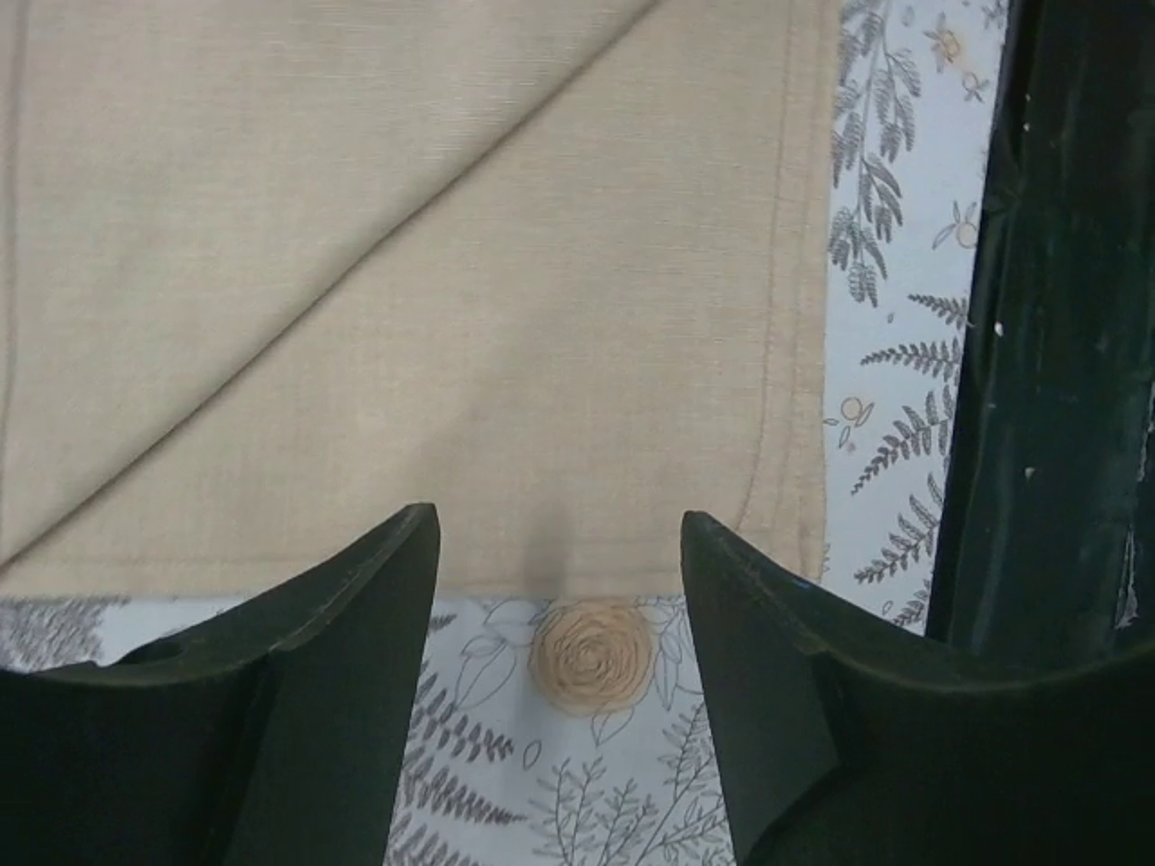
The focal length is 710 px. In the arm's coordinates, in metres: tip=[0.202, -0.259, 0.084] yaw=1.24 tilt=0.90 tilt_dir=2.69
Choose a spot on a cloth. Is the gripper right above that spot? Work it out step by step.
Cloth: pixel (358, 260)
Going straight down, the gripper lands at: (527, 501)
Offset right in the image ~ -0.050 m
Offset up in the image ~ 0.071 m
Image right, in the arm's axes = (cos(yaw), sin(yaw)) = (cos(1.24), sin(1.24)) = (0.325, 0.946)
Image up, in the arm's axes = (-sin(yaw), cos(yaw)) = (-0.946, 0.325)
Move = offset right * image right + offset up * image up = -0.050 * (0.325, 0.946) + 0.071 * (-0.946, 0.325) = (-0.083, -0.024) m
Target = tip + move = (0.202, -0.259) + (-0.083, -0.024) = (0.119, -0.283) m
Distance to move = sqrt((-0.083)**2 + (-0.024)**2) = 0.086 m
Lined up (within 0.02 m)? 0.086 >= 0.02, so no
